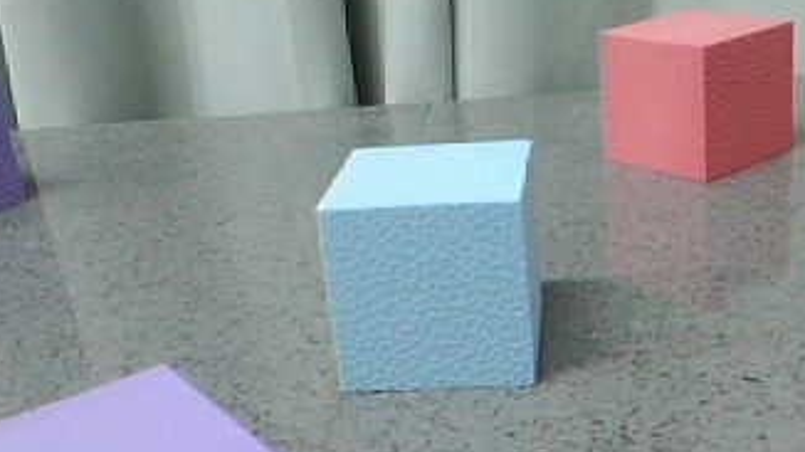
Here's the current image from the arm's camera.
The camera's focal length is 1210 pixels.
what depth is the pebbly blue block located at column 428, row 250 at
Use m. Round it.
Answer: roughly 0.35 m
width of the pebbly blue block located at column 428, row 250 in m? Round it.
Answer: roughly 0.06 m
